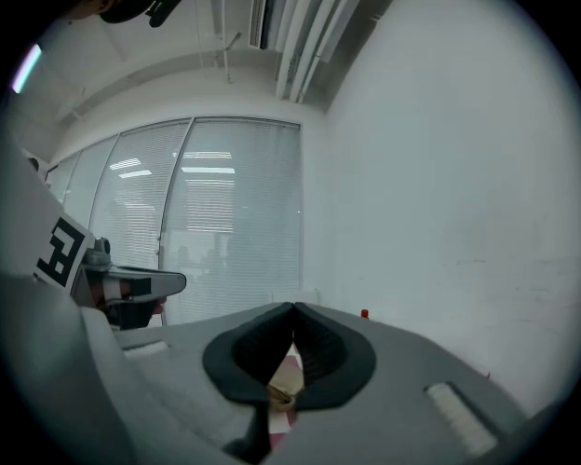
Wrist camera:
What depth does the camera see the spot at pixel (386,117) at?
Looks like 514 millimetres.
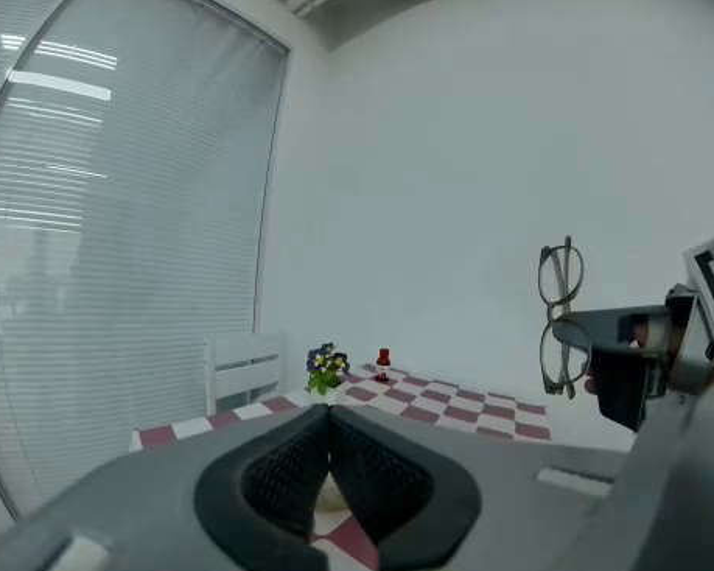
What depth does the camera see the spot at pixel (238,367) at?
Looks like 808 millimetres.
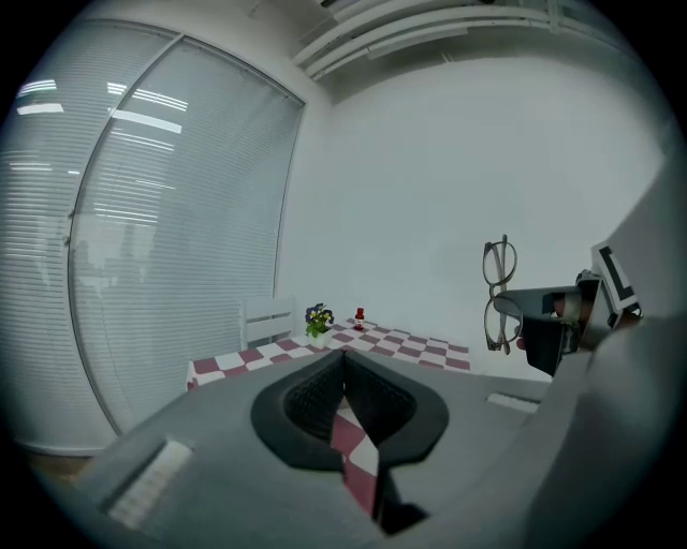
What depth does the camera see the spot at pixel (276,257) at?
Looks like 960 millimetres.
